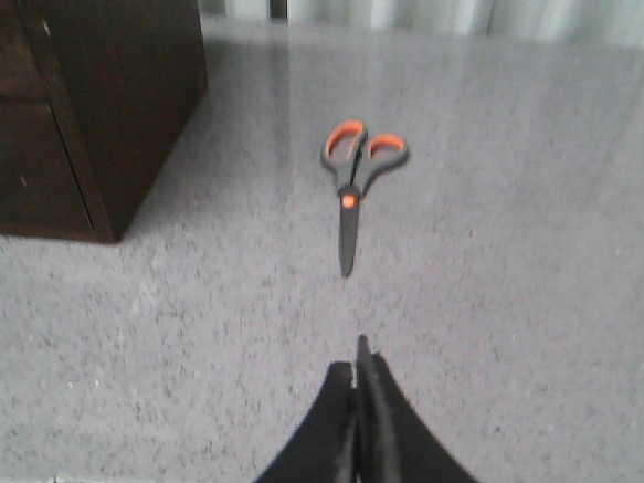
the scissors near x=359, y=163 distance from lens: 19in
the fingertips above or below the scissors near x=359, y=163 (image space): below
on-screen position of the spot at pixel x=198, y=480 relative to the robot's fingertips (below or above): below
